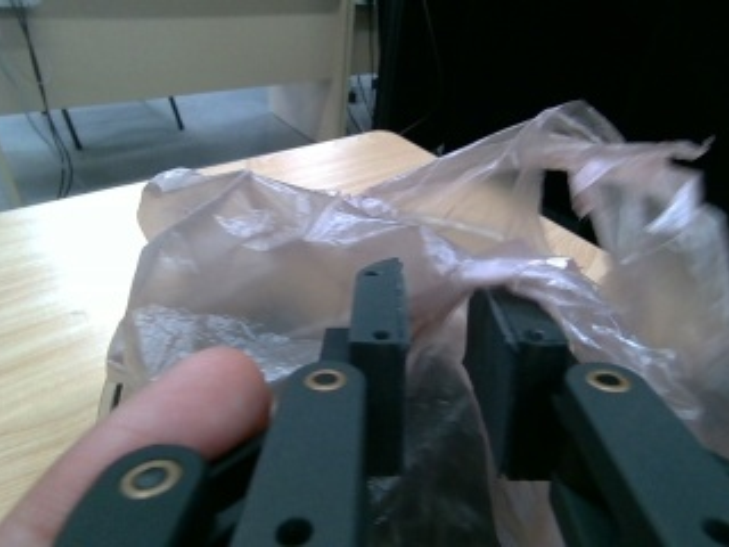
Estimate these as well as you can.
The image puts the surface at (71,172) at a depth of 6 feet.
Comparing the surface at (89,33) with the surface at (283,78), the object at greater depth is the surface at (283,78).
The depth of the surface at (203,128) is 7 feet.
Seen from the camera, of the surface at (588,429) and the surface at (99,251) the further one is the surface at (99,251).
